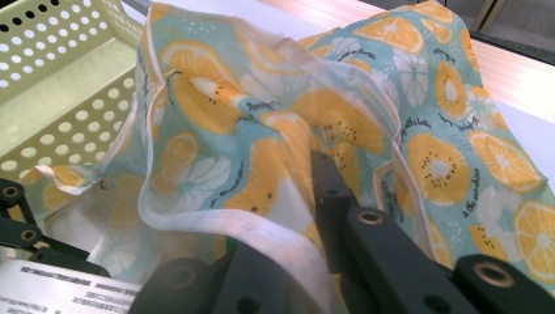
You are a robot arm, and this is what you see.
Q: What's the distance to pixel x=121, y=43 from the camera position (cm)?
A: The camera is separated from pixel x=121, y=43 by 38.6 cm.
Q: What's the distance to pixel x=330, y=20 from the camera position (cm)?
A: The camera is separated from pixel x=330, y=20 by 39.0 cm.
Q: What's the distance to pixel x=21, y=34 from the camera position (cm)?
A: The camera is separated from pixel x=21, y=34 by 32.5 cm.
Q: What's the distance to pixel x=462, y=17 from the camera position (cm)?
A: The camera is separated from pixel x=462, y=17 by 130.7 cm.
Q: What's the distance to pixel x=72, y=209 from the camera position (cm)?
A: The camera is separated from pixel x=72, y=209 by 23.6 cm.
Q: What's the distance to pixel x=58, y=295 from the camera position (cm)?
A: The camera is separated from pixel x=58, y=295 by 11.8 cm.
